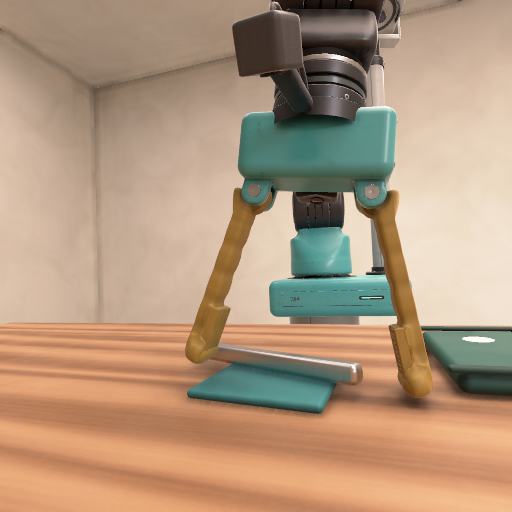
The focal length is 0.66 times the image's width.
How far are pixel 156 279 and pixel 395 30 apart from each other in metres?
2.658

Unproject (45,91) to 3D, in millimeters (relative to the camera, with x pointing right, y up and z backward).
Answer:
(-1740, 1360, -2838)

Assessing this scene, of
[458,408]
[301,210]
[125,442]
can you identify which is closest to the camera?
[125,442]

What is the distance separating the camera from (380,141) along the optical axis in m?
0.205

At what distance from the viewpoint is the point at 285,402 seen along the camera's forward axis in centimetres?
19.9

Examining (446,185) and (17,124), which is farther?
(17,124)

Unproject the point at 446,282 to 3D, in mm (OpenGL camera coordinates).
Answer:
(1333, -185, -2402)

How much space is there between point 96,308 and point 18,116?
5.606 ft

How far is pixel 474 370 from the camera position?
20.6 cm

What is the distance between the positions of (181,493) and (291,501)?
0.041m

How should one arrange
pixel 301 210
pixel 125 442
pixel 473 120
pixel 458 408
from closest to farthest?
pixel 125 442 < pixel 458 408 < pixel 301 210 < pixel 473 120

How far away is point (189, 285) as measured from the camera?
9.830ft

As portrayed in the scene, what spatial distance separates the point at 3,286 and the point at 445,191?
3189 mm

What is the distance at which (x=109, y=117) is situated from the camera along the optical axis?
3.299 m

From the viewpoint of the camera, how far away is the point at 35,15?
2393 millimetres

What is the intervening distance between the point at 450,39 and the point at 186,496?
3.155 metres

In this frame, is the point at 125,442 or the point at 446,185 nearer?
the point at 125,442

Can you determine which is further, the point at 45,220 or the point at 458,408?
the point at 45,220

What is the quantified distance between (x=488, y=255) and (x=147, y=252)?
2691 mm

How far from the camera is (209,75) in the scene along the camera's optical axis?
2994 millimetres

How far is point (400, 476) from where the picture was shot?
0.436 ft

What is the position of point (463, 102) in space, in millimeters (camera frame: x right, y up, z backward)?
(1452, 1074, -2401)

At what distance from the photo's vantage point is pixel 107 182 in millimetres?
3286
